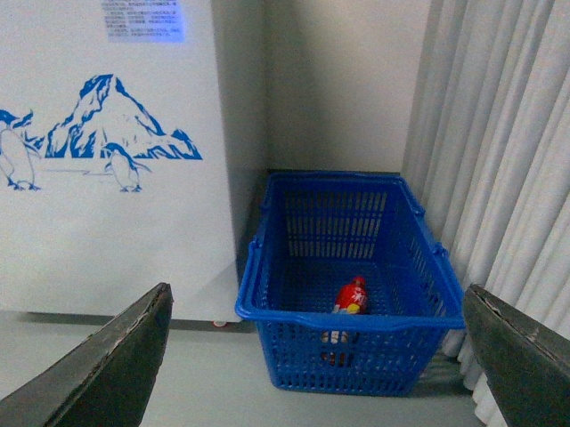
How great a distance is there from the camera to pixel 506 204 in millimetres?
513

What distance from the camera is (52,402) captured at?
0.061 metres

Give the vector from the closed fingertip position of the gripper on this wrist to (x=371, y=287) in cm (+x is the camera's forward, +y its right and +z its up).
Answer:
(76.8, 20.4, -14.9)

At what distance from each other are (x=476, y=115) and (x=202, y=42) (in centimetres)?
45.0

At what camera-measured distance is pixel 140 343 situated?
81mm

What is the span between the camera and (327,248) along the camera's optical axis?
0.942 m

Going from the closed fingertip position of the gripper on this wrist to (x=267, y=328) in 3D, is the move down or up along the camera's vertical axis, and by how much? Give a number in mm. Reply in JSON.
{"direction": "down", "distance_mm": 154}

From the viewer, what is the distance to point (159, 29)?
44.0 centimetres

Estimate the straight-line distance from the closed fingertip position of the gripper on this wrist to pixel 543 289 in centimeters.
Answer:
47.9

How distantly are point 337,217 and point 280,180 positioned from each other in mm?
175

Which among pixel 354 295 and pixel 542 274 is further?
pixel 354 295

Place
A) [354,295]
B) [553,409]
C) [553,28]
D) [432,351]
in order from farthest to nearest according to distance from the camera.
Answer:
[354,295] > [432,351] > [553,28] > [553,409]

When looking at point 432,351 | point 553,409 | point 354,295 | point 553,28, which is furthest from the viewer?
point 354,295

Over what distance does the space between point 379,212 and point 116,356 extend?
854mm

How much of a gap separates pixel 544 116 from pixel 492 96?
0.434 feet

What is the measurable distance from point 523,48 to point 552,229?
0.238 meters

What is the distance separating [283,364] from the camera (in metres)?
0.629

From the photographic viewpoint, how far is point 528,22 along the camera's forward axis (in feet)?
1.482

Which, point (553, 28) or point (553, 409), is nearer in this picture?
point (553, 409)

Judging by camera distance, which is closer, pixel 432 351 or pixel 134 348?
pixel 134 348

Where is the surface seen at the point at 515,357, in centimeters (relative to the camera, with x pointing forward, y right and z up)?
(8.0, 5.2, -3.2)

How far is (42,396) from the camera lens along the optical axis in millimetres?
62

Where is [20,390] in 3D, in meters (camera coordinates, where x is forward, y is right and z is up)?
(0.064, -0.048, -0.031)

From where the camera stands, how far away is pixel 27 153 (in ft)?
1.719

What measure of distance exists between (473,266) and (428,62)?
481 mm

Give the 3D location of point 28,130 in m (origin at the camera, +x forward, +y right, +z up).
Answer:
(0.505, -0.369, 0.126)

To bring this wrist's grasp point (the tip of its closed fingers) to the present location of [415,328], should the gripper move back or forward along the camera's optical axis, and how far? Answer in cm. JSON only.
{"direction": "forward", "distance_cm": 41.3}
